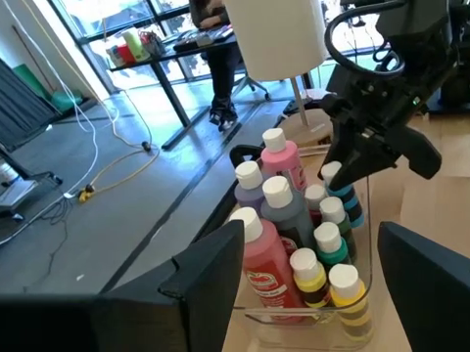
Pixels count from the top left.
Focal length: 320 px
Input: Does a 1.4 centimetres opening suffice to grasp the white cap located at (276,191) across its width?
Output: No.
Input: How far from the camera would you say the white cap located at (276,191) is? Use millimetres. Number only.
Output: 316
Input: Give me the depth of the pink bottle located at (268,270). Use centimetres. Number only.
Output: 31.2
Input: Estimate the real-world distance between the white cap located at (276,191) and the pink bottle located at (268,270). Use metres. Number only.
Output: 0.078
